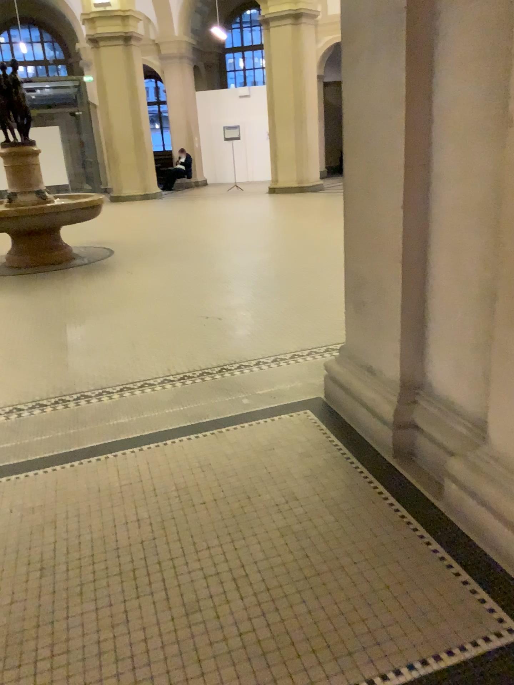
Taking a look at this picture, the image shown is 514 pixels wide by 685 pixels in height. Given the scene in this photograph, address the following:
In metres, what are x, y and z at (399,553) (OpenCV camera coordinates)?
(0.49, 0.74, 1.92)

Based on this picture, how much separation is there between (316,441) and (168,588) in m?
1.07

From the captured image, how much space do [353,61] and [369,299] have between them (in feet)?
3.38

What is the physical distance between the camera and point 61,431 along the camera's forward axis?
295 centimetres

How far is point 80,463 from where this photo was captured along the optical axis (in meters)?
2.64

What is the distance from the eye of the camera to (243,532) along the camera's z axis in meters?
2.08

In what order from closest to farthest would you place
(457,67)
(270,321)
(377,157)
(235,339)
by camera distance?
(457,67), (377,157), (235,339), (270,321)

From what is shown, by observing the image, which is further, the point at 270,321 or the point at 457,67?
the point at 270,321

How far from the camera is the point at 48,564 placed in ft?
6.54

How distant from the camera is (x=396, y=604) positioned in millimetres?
1715

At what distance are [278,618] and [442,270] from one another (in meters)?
1.40

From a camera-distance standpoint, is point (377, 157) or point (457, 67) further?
point (377, 157)

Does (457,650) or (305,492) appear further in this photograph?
(305,492)

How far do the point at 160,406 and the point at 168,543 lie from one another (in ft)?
3.92

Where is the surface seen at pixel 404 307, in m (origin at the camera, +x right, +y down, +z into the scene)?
(0.63, -0.12, 2.41)

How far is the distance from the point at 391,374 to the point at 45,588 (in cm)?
162

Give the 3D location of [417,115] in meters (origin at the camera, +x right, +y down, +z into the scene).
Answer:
(0.61, -0.83, 2.14)

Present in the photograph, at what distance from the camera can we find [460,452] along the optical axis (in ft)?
6.83

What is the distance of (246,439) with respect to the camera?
9.05 feet

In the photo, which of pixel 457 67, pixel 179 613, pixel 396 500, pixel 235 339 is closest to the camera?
pixel 179 613

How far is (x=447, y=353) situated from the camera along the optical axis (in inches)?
89.7

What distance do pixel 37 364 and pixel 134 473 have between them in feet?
5.81

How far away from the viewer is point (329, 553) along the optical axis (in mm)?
1942
